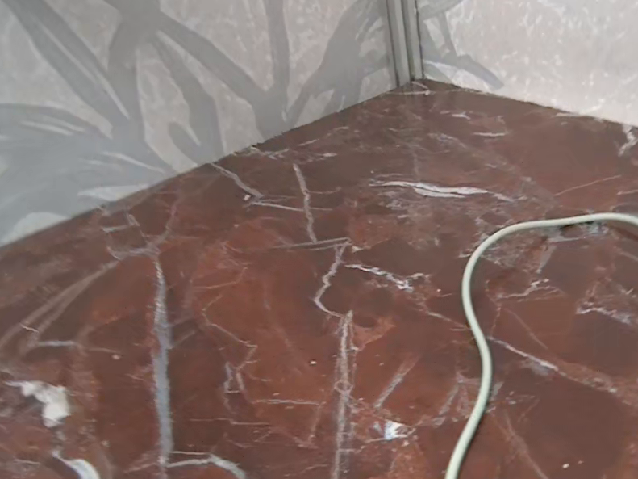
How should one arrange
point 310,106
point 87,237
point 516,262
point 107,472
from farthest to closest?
point 310,106
point 87,237
point 516,262
point 107,472

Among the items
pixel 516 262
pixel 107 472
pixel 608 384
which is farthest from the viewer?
pixel 516 262

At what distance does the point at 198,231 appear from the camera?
450mm

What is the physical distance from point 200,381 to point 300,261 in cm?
10.8

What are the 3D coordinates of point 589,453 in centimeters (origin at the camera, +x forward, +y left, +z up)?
(20.4, -11.2, -8.4)

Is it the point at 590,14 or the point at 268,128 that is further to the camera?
the point at 268,128

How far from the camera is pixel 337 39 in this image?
0.686 metres

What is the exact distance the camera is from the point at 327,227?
41.4cm

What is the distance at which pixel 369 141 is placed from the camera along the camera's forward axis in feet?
1.755

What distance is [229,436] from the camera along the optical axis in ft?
0.875

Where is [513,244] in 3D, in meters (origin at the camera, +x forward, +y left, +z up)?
(0.342, -0.128, -0.003)

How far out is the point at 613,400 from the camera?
0.726 feet

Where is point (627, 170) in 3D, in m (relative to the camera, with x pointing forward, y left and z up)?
(0.389, -0.239, 0.051)

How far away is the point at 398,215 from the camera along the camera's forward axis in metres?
0.407

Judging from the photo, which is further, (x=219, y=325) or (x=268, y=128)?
(x=268, y=128)

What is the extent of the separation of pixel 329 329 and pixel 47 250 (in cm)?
26.4

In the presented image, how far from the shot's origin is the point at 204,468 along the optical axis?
25.4 centimetres

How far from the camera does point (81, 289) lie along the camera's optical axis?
414mm

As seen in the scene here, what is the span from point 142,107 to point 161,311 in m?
0.293

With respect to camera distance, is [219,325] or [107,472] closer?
[107,472]

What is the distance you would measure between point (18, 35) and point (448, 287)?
0.426 meters

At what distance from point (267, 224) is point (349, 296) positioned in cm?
12.2

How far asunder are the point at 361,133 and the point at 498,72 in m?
0.191
